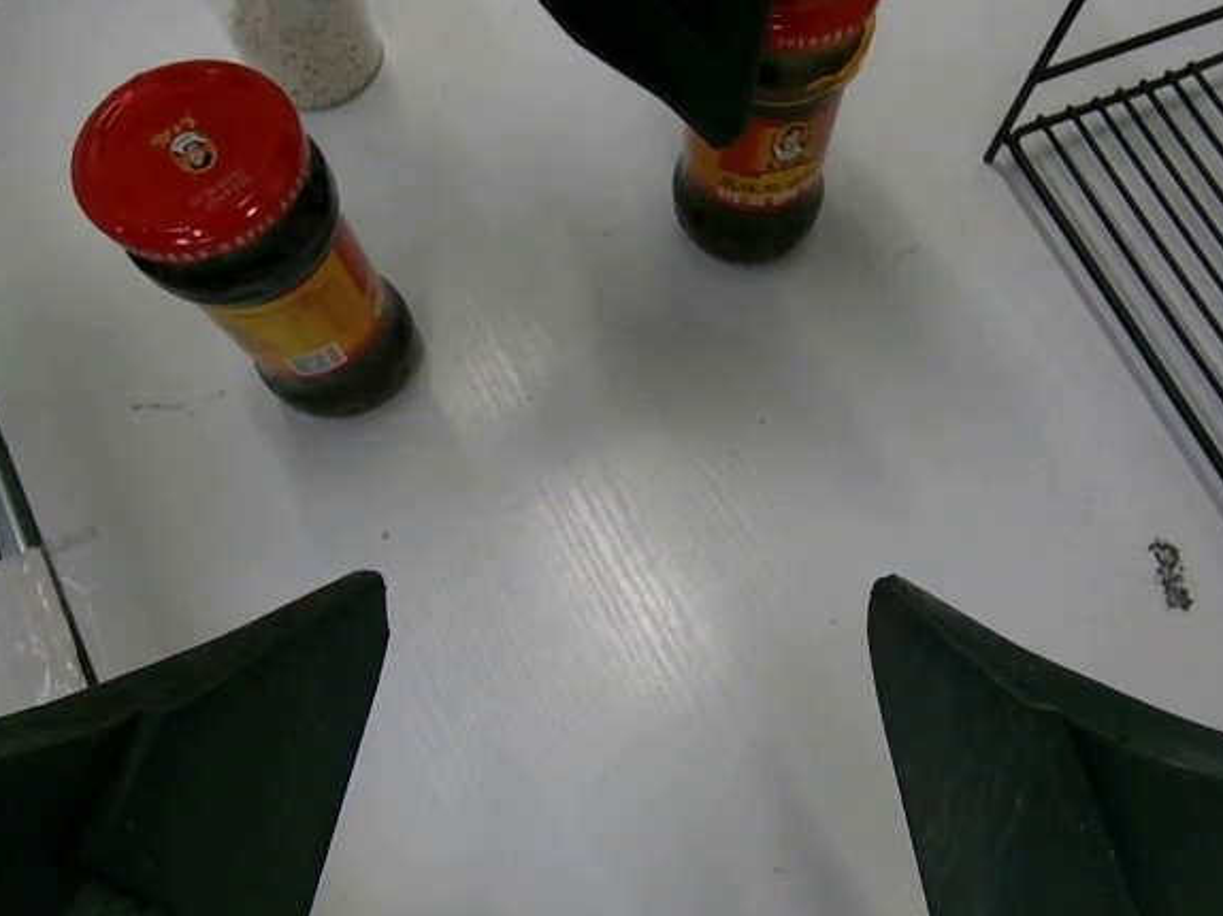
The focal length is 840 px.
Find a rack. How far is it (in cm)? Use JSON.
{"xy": [1179, 205], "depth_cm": 38.0}
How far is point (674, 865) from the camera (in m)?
0.300
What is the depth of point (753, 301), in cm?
36.8
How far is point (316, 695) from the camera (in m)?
0.120
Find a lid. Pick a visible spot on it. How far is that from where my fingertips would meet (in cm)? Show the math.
Where the fingertips would meet: pixel (623, 593), depth ≈ 14.9 cm
Lid: pixel (190, 160), depth ≈ 23.5 cm
Ahead = object depth - fingertip depth = 23.5 - 14.9 = 8.6 cm
Right of the fingertips ≈ -12.7 cm
Down from the fingertips ≈ -11.2 cm
Total distance = √(ahead² + right² + down²) = √(8.6² + (-12.7)² + (-11.2)²) = 19.0 cm
